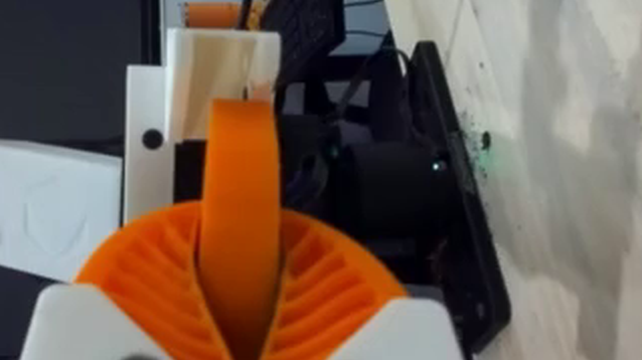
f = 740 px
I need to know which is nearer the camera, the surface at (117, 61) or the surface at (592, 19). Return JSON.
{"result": "surface at (592, 19)"}
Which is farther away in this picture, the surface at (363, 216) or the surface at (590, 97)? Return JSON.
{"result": "surface at (363, 216)"}
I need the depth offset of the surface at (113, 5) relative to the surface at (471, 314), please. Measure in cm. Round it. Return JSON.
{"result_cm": 204}
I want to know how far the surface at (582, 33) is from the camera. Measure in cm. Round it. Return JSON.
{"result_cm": 33}
